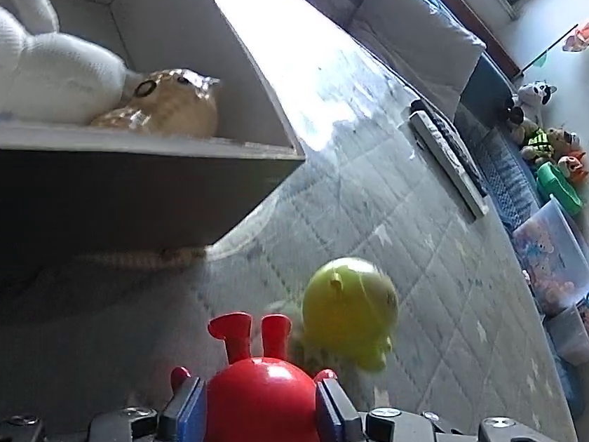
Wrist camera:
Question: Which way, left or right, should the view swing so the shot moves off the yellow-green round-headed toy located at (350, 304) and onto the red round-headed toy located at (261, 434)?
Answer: Left.

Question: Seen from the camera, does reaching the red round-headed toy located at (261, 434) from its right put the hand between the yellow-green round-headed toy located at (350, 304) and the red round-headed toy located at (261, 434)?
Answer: Yes.

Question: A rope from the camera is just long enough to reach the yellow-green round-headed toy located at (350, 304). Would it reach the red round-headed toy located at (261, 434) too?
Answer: Yes.

